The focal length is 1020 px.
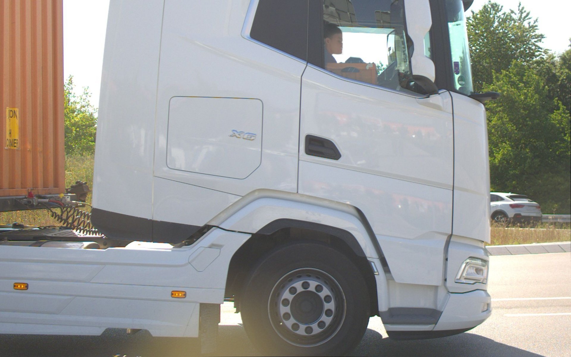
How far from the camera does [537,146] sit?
55.3m

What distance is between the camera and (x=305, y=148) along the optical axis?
7546 millimetres

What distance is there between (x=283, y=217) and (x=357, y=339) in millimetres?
2045

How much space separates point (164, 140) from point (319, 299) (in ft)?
5.41

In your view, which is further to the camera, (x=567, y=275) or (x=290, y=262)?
(x=567, y=275)

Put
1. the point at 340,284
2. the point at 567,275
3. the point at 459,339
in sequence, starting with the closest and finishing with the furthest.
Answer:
the point at 340,284
the point at 459,339
the point at 567,275

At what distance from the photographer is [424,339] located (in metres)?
9.26

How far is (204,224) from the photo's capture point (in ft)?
25.0

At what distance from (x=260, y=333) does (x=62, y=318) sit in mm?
1504

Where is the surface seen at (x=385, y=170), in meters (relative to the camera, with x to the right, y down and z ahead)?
(0.75, -0.03, 7.53)

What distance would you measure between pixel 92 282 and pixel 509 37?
67909 millimetres

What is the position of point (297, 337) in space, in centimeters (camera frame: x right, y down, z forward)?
(11, 121, 760)

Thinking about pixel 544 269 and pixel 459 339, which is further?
pixel 544 269

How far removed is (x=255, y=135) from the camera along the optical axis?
7.58 meters

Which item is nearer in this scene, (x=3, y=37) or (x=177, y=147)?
(x=177, y=147)

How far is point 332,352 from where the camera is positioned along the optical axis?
845 cm

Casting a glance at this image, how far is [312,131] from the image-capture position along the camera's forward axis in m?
7.53

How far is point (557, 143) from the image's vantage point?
5541 cm

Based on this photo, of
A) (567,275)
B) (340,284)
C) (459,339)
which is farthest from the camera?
(567,275)

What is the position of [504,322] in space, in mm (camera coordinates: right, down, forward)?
(2225, 1475, 10243)

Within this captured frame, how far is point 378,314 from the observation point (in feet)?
25.2

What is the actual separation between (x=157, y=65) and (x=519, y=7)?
229 ft

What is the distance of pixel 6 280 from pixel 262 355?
2022 millimetres
